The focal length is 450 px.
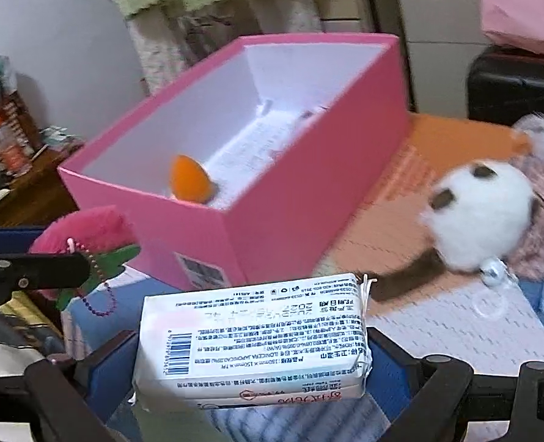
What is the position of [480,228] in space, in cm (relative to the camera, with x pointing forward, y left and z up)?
(28.1, -13.9, -0.4)

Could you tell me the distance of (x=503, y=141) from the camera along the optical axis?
1.385ft

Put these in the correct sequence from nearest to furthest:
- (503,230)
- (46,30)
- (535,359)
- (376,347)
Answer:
(376,347), (535,359), (503,230), (46,30)

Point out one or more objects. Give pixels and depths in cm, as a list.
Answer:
- white tissue pack (254, 337): 13.1 cm
- box (291, 197): 30.8 cm

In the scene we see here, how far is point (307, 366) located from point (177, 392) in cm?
3.9

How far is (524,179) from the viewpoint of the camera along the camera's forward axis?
27.8 centimetres

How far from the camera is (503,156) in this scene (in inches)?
15.83

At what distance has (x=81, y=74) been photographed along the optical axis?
1466 mm

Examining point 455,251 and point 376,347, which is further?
point 455,251

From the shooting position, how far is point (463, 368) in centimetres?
9.2

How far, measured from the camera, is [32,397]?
0.243 feet

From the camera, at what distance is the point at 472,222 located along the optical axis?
283 mm

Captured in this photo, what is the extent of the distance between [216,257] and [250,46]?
330 mm

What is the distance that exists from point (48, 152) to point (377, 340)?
1234 mm

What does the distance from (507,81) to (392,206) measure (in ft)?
2.083

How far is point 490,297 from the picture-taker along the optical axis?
28.9 cm

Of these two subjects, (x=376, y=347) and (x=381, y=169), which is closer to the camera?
(x=376, y=347)

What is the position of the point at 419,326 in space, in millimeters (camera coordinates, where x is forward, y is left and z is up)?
(289, -99, -70)
